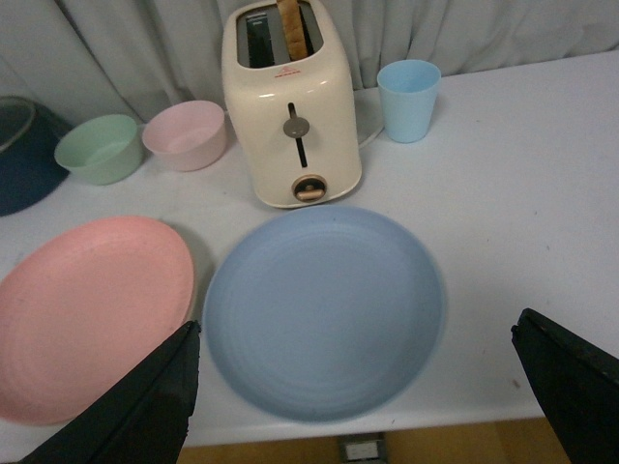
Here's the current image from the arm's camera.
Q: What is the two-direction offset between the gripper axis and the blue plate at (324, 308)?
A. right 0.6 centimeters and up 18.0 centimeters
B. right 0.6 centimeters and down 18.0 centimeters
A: B
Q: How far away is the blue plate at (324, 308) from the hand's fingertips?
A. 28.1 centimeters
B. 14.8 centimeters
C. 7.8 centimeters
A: A
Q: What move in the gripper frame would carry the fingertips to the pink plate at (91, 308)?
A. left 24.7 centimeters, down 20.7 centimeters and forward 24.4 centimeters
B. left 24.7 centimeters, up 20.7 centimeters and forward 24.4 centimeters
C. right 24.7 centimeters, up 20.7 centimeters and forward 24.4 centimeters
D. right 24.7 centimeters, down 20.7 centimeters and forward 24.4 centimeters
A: A
